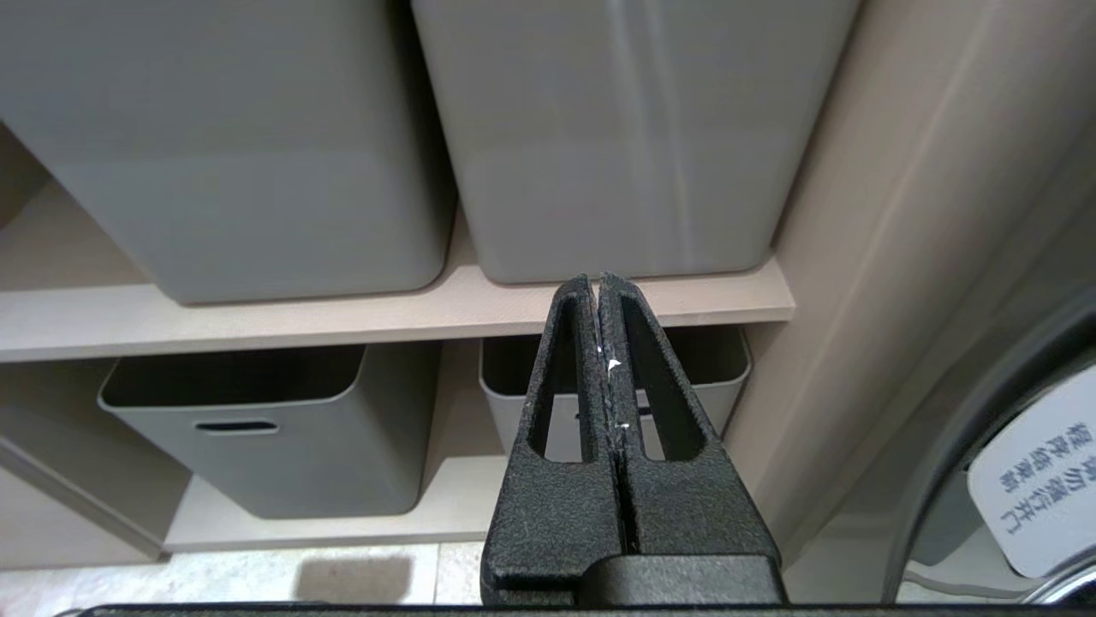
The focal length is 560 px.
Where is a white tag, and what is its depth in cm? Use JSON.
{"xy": [1033, 470], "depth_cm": 19.4}
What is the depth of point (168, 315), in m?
0.443
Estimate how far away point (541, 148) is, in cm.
33.9
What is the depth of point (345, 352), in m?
0.720
